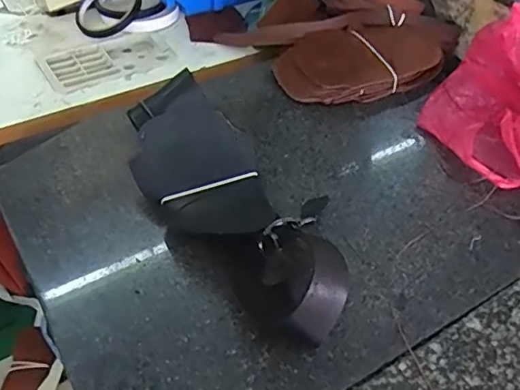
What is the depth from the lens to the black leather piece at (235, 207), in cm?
43.6
